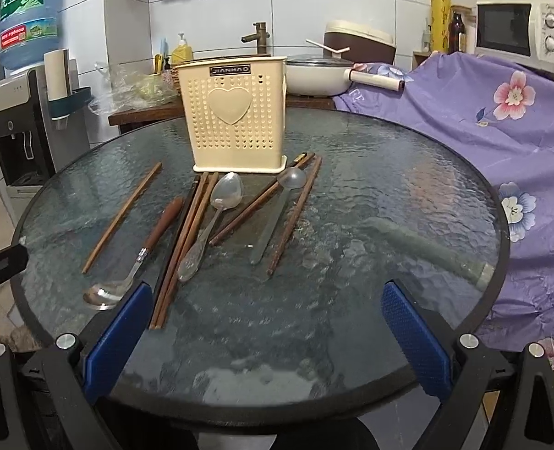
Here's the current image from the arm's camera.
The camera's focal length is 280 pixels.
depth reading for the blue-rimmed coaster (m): blue-rimmed coaster not found
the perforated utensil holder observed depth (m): 0.343
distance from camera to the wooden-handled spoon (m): 0.227
